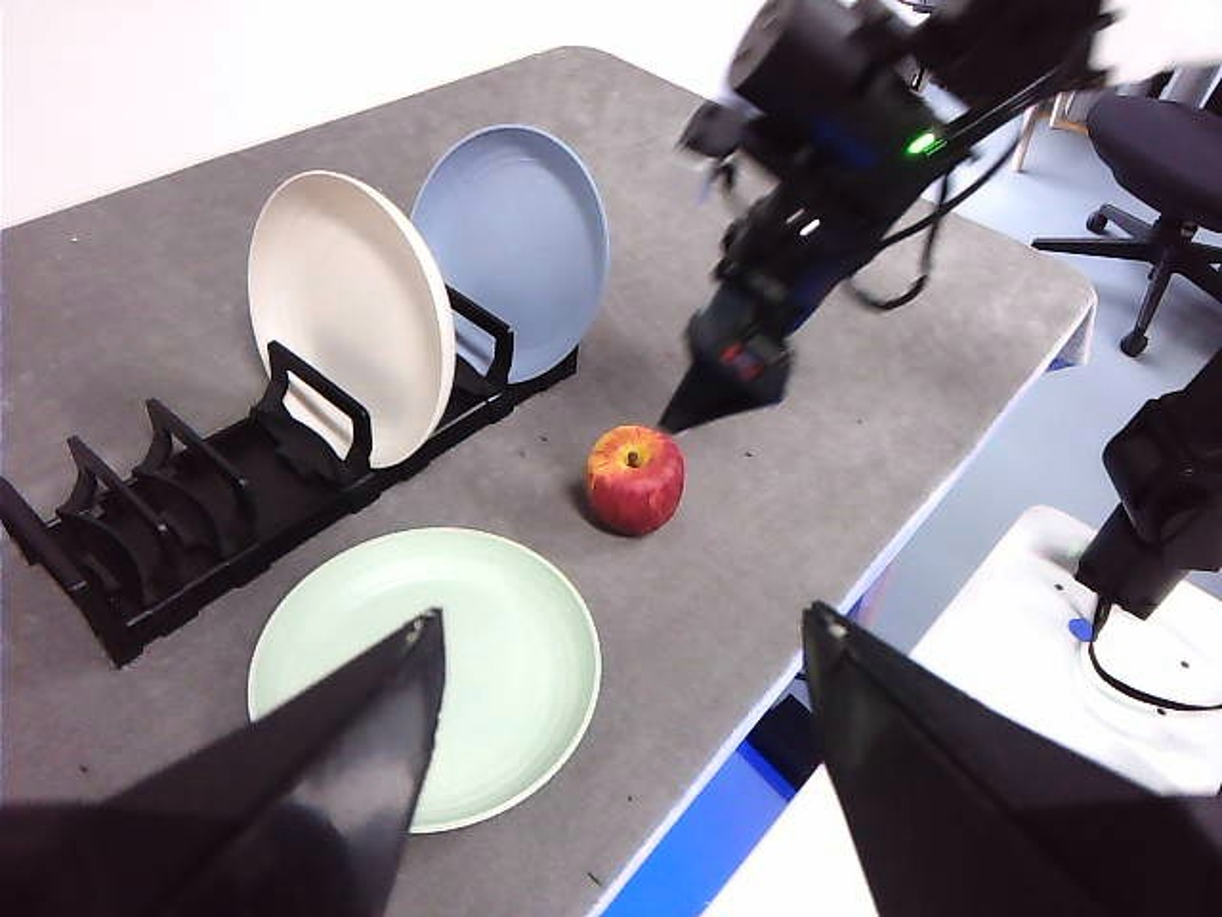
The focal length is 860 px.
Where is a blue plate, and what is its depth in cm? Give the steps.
Position in the image: (510, 218)
Edges: (463, 140), (584, 332)
Size in the image = sqrt((584 - 463)^2 + (332 - 140)^2) = 227 px
Actual size ≈ 18.7 cm
Distance from the camera = focal length * actual size / size in the image = 860 * 18.7 / 227 = 70.8 cm
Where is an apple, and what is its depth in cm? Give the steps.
Position in the image: (634, 467)
Edges: (634, 426), (634, 533)
Size in the image = 533 - 426 = 107 px
Actual size ≈ 7.6 cm
Distance from the camera = focal length * actual size / size in the image = 860 * 7.6 / 107 = 61.1 cm
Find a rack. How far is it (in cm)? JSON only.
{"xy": [142, 549], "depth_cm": 54.6}
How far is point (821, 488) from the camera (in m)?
0.686
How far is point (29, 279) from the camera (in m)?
0.753
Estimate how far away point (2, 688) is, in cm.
49.9
